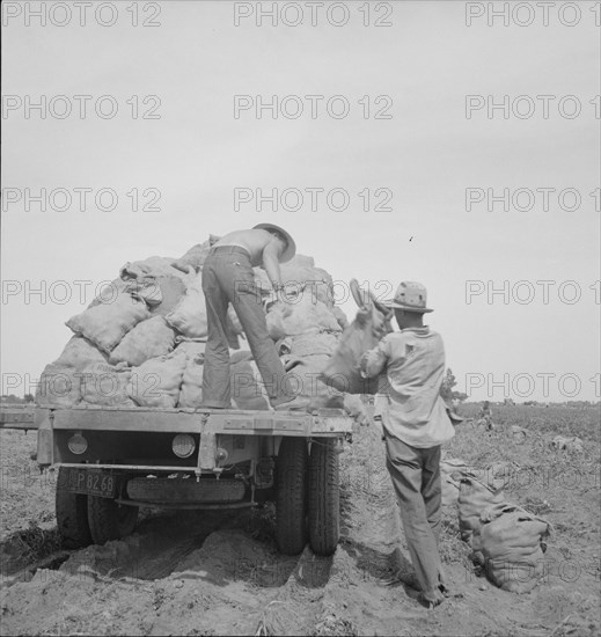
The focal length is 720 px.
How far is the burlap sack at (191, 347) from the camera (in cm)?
577.3
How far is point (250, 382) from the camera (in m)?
5.402
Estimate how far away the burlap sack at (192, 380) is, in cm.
540.6
